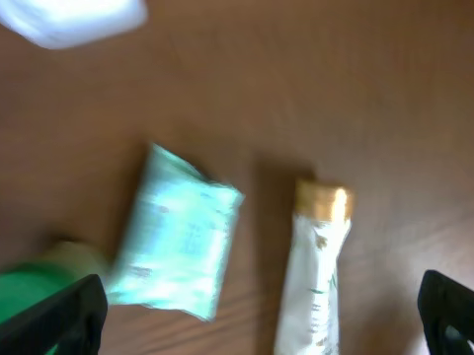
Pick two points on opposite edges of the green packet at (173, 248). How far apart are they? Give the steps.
True size ≈ 11.9 cm
Endpoints: (159, 308), (193, 167)
Size in pixels = sqrt((193 - 159)^2 + (308 - 167)^2) = 145 px
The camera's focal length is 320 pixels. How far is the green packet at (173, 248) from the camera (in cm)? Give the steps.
Distance = focal length * true size / size in pixels = 320 * 11.9 / 145 = 26.3 cm
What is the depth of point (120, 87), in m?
0.268
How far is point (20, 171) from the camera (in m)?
0.253
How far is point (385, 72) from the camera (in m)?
0.321
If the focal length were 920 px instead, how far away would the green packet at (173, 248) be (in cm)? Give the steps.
Distance = focal length * true size / size in pixels = 920 * 11.9 / 145 = 75.5 cm
